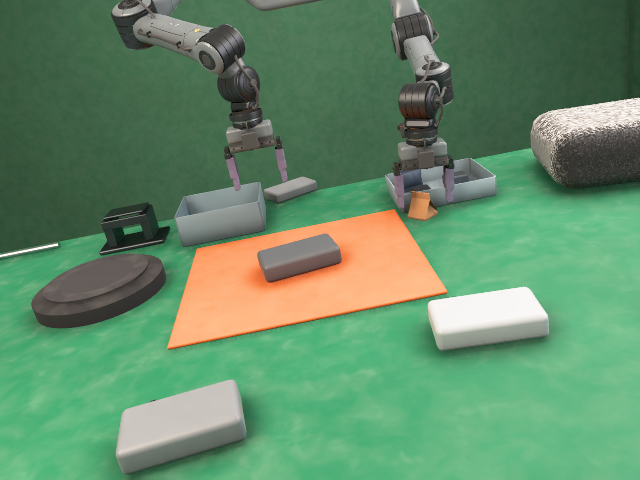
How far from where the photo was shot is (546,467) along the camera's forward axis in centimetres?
58.1

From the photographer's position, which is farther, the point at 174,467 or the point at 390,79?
the point at 390,79

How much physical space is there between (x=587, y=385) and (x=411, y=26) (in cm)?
99.4

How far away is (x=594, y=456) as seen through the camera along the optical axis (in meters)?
0.583

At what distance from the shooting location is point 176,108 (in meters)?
3.275

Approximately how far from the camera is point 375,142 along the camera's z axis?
3.442 m

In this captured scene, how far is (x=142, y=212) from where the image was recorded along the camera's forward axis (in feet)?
4.574

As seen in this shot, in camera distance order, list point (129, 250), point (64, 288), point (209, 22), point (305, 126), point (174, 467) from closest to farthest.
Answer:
point (174, 467)
point (64, 288)
point (129, 250)
point (209, 22)
point (305, 126)

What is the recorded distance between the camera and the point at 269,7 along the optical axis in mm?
1531

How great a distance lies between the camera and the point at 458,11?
3211mm

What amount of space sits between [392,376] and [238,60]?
720 millimetres

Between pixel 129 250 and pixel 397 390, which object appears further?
pixel 129 250

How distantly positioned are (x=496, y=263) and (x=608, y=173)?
38.4 cm

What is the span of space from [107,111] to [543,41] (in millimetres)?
2506

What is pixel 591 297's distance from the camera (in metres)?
0.849

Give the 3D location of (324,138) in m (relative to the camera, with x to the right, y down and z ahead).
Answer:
(0.026, -0.598, 3.408)

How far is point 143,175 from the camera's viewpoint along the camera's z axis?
339.8 centimetres

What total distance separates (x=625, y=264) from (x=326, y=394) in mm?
531

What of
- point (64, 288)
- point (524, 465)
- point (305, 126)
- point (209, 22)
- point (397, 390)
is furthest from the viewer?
point (305, 126)

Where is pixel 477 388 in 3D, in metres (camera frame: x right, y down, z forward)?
(0.193, 0.182, 0.709)

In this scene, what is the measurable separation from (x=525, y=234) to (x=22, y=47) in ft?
9.824

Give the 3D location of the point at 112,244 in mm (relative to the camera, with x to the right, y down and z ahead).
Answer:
(-502, 11, 1400)

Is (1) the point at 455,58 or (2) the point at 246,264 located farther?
(1) the point at 455,58
